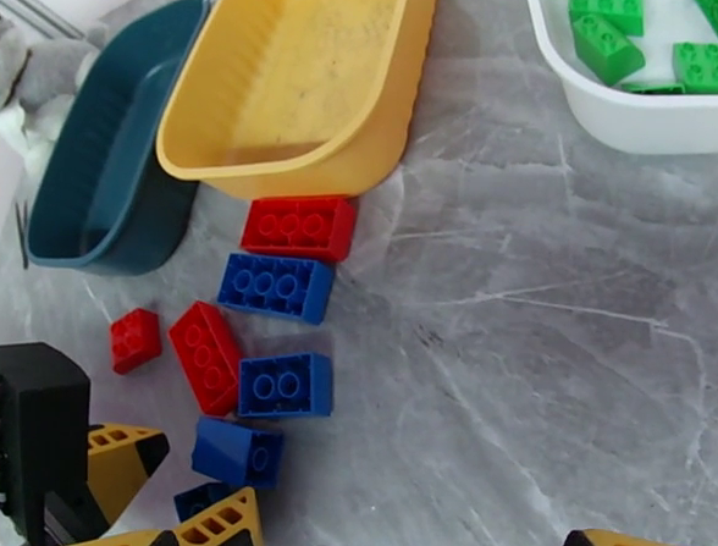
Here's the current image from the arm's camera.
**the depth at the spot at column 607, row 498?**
The spot at column 607, row 498 sits 195 millimeters from the camera.

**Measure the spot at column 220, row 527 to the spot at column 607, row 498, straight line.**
Measured point to point, the spot at column 220, row 527 and the spot at column 607, row 498 are 172 millimeters apart.

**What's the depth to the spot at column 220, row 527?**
The distance between the lens and the spot at column 220, row 527 is 193 millimeters.

